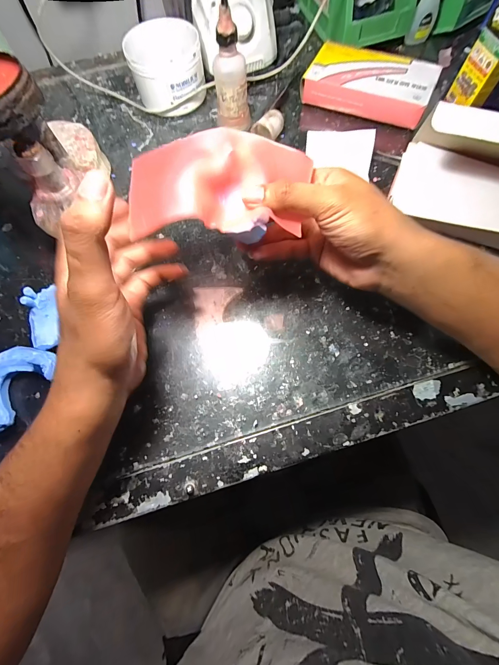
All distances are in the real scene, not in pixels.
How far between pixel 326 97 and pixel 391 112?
8.3cm

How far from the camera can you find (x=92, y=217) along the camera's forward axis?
143 millimetres

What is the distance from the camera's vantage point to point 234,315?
0.284m

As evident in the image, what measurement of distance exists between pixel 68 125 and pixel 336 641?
560 millimetres

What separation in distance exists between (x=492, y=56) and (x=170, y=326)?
443 millimetres

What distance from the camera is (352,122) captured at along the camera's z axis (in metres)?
0.369

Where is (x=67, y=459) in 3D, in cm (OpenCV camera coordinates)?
(-10.9, 7.6, 17.0)

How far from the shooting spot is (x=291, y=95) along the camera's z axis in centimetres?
38.6

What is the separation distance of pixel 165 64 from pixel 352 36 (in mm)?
255

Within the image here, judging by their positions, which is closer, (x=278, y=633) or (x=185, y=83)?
(x=278, y=633)

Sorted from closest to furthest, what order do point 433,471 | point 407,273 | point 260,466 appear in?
point 407,273 → point 260,466 → point 433,471

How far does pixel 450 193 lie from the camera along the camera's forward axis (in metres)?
0.280

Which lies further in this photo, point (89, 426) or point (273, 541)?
point (273, 541)

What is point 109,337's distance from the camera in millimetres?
164

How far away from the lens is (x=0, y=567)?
0.163 m

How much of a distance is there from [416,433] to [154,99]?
109.2cm

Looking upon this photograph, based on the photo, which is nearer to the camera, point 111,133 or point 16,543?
point 16,543

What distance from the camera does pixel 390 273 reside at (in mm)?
212

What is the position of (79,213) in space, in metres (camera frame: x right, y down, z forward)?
(-0.084, -0.059, 0.141)

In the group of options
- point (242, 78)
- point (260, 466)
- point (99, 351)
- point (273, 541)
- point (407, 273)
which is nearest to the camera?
point (99, 351)

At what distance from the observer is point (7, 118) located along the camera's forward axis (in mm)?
198

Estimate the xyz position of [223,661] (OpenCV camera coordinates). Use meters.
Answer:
(-0.024, 0.303, 0.261)

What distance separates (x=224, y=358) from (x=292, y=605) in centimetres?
23.8
